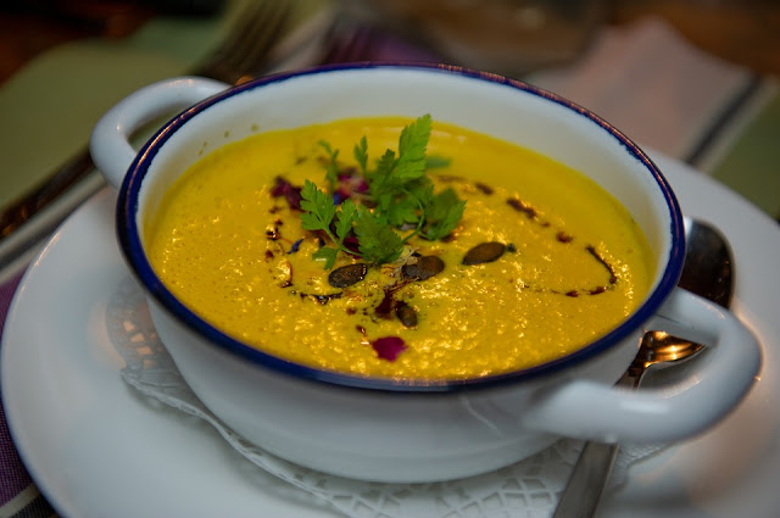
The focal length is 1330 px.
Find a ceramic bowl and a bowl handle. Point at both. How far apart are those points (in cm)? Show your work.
Ceramic bowl: at (423, 406), depth: about 27.3 cm
Bowl handle: at (659, 405), depth: about 27.2 cm
Gap in the image plane: about 4.8 cm
Depth gap = 27.3 - 27.2 = 0.1 cm
Straight-line distance = sqrt(gap in the image plane^2 + depth gap^2) = sqrt(4.8^2 + 0.1^2) = 4.8 cm
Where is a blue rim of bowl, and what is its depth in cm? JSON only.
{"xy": [350, 379], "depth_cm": 26.7}
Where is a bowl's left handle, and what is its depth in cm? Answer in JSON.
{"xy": [139, 115], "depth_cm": 33.9}
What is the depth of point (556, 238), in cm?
36.5
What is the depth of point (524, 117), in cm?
38.4
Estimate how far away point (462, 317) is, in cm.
32.3
